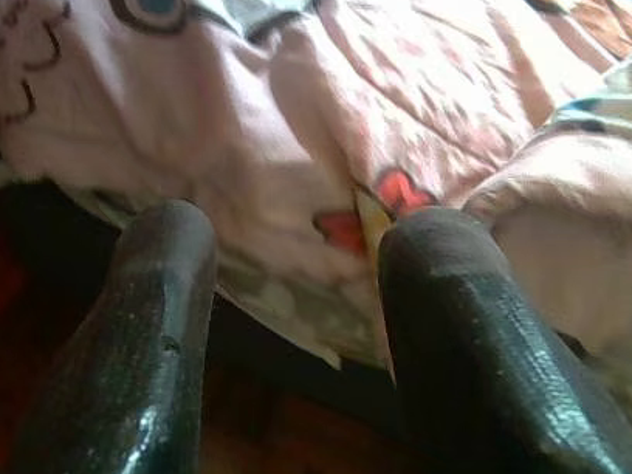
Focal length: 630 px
Pixel (309, 147) sits 403 mm from the camera.
Pixel (400, 288) sits 90 mm from the camera.
Pixel (274, 251) sits 425 mm from the camera.
Pixel (59, 42) sits 409 mm from the camera.
Pixel (528, 209) sits 384 mm from the camera.
Pixel (129, 191) sits 435 mm from the camera.
Seen from the camera, pixel (143, 391) lies at a depth of 58 mm.
